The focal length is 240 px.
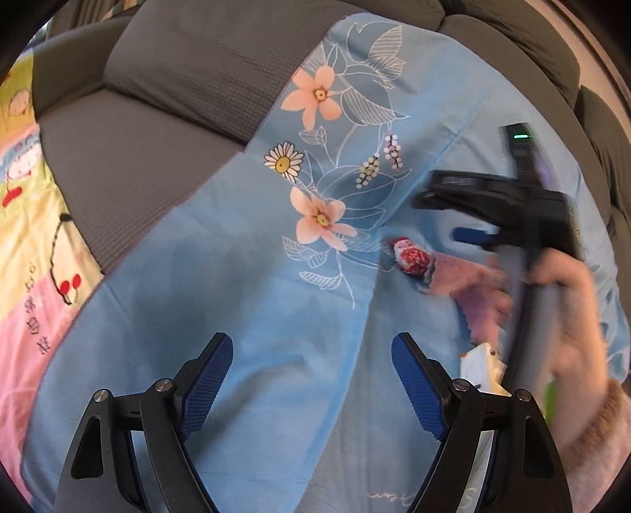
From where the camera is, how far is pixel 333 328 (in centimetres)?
22.1

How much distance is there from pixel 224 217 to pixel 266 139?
14.2 cm

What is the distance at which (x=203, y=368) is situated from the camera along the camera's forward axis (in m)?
0.082

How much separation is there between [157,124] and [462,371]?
57.4 centimetres

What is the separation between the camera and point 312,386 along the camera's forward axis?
18.1cm

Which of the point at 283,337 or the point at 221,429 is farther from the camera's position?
the point at 283,337

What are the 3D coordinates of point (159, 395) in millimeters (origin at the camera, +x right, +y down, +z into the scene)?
(-52, 43, 62)

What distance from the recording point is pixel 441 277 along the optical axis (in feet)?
0.925

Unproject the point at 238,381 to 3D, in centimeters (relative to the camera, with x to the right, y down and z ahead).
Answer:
(-5.7, 8.5, 16.5)

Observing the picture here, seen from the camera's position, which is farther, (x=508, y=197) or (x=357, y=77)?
(x=357, y=77)

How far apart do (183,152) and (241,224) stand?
0.499 feet

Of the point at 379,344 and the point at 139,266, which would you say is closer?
the point at 139,266

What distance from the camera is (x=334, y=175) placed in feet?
1.081

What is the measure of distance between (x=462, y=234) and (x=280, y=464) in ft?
0.925

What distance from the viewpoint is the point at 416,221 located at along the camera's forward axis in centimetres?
34.9

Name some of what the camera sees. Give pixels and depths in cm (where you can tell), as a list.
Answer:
- pale box (481, 371): 21.7 cm
- grey sofa (166, 99): 28.4 cm
- blue flowered sheet (276, 300): 23.1 cm
- colourful cartoon blanket (28, 221)
- pink-purple cloth (469, 288): 30.8 cm
- small red-and-white soft toy (410, 259): 29.7 cm

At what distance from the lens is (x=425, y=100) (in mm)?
251

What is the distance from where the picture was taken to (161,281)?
16.7 cm
